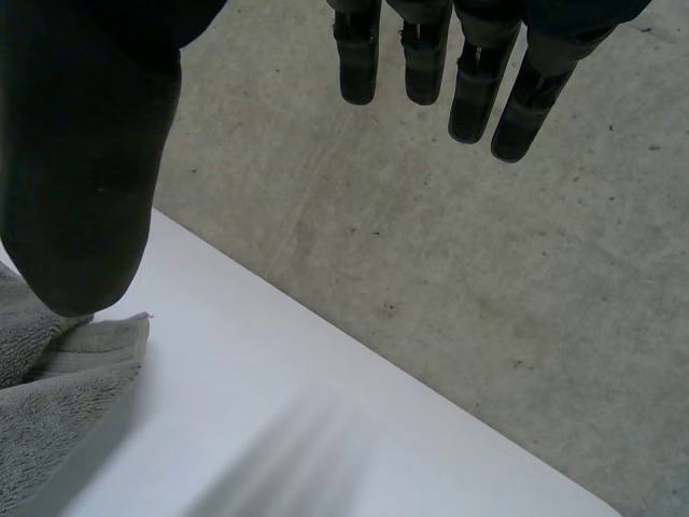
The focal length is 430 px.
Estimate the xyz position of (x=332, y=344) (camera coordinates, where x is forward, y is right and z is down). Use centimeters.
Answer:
(63.8, -1.3, 13.4)

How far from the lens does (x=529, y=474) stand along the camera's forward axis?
1.866ft

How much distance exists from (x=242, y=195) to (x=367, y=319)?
29.8cm

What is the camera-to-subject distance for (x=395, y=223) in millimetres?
652

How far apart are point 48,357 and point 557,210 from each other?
1.949ft

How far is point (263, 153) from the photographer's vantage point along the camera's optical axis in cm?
70.9

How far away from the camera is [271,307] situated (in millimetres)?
651

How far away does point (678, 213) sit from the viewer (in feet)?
1.758

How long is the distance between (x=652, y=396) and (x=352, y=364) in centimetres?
40.8

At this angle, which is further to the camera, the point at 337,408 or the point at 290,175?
the point at 290,175

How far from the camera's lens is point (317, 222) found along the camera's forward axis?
69.2 centimetres

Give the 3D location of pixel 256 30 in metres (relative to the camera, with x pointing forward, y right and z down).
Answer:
(0.690, -0.138, -0.367)

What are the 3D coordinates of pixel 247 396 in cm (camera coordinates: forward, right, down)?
(44.3, -9.8, 14.9)

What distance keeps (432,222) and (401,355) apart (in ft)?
0.707

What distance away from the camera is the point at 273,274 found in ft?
2.381

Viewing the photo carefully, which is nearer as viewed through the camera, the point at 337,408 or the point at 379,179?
the point at 337,408

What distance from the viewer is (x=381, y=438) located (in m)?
0.487

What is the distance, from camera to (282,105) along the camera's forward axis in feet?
2.261

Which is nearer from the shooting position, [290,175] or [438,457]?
[438,457]

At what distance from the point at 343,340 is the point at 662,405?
1.458 feet

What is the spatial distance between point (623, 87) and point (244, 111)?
0.553m
